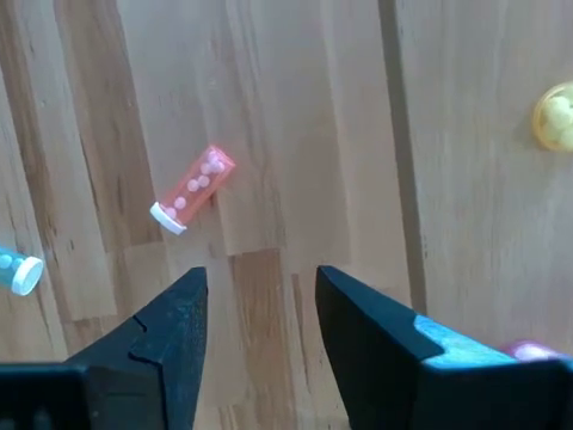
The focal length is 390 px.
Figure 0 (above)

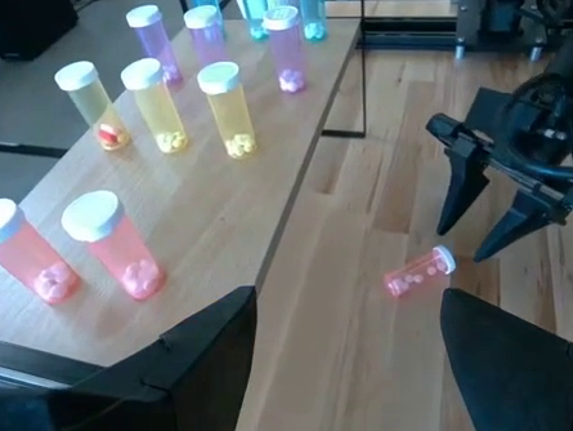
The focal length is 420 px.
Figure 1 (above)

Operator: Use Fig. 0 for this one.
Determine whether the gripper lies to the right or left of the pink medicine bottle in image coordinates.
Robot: Right
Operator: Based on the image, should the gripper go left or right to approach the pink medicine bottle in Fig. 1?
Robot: Right
